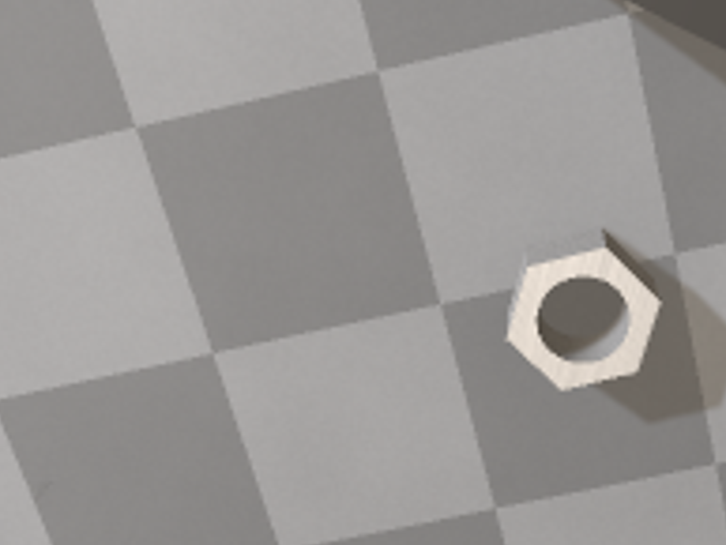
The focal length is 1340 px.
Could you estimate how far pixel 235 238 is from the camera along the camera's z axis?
0.540ft

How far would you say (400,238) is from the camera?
162 millimetres

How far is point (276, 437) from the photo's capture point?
0.17m

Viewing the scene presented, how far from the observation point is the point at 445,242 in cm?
16.2

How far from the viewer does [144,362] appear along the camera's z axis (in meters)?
0.17

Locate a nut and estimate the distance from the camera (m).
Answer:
(592,347), 0.160 m

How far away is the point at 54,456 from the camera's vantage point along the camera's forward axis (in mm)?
177
